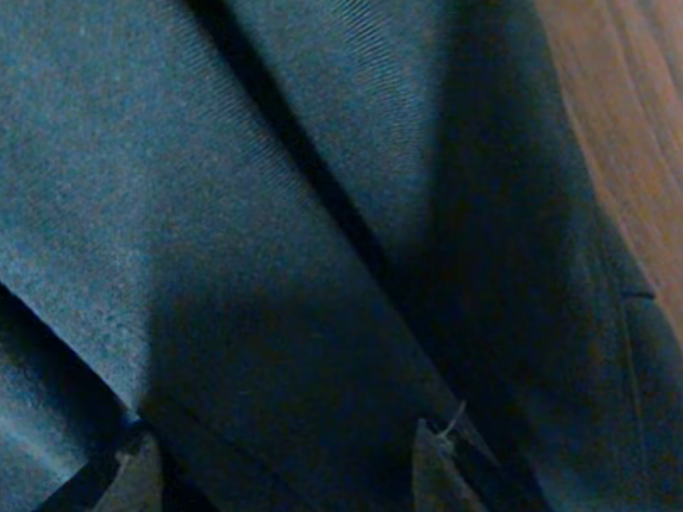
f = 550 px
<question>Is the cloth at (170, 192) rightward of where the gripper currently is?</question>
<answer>No</answer>
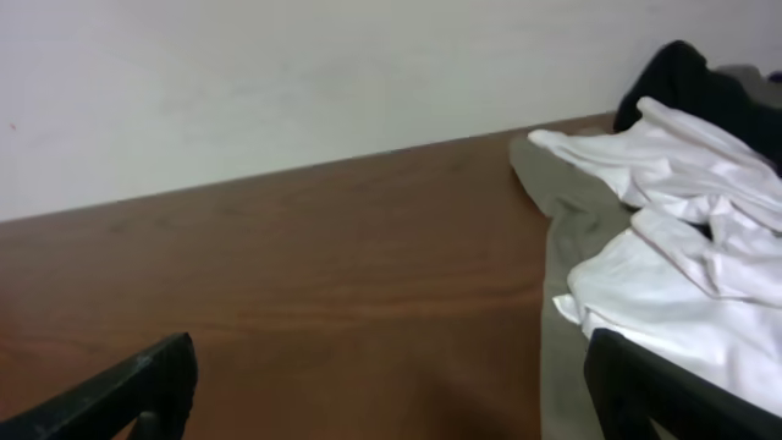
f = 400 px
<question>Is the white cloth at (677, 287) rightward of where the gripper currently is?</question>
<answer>Yes</answer>
